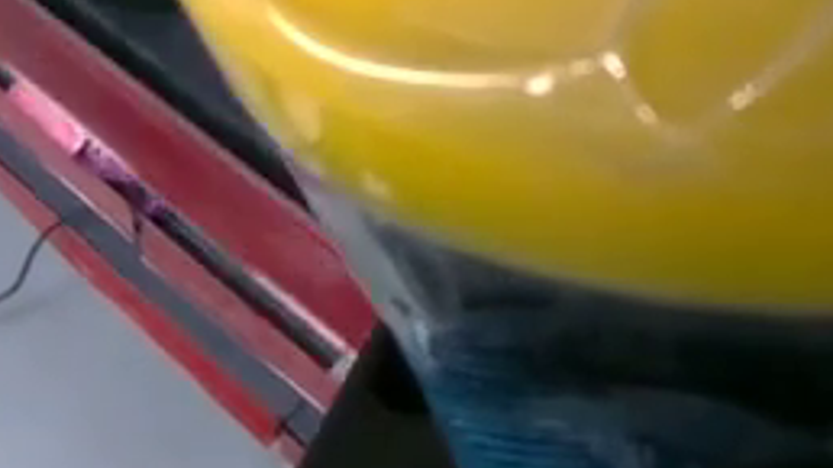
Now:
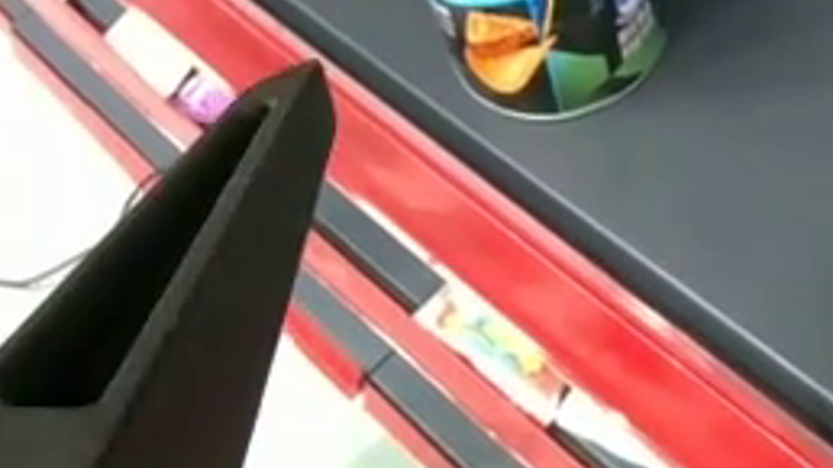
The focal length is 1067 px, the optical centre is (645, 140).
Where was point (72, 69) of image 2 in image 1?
out of view
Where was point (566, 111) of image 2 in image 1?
hidden
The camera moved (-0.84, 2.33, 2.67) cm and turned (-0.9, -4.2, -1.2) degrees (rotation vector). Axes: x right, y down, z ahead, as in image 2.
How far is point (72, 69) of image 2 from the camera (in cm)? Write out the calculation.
Match in image 1: out of view, so can't triangulate
Estimated depth ≈ 151.0 cm
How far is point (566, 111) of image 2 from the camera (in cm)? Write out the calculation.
Match in image 1: hidden, so can't triangulate
Estimated depth ≈ 30.7 cm
